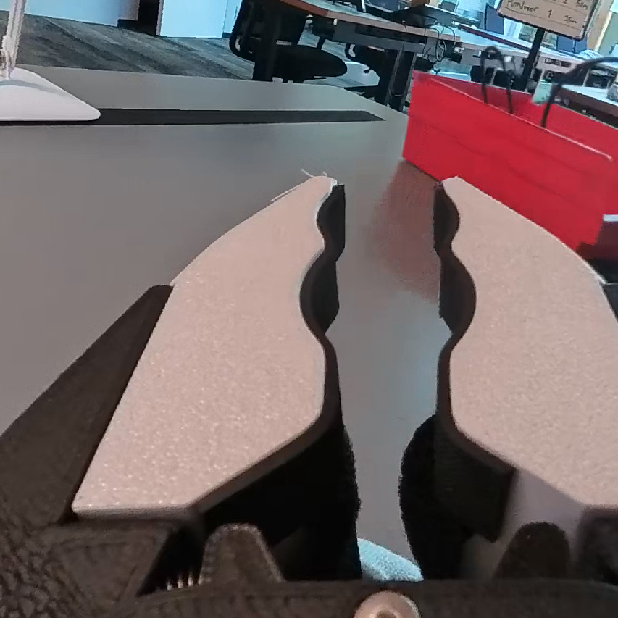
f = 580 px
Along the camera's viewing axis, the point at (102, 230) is 37 cm out.
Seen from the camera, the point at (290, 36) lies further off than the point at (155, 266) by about 276 cm.
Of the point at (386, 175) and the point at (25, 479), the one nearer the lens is the point at (25, 479).
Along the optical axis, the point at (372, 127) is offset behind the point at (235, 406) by 70 cm.
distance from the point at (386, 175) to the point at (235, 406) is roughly 56 cm
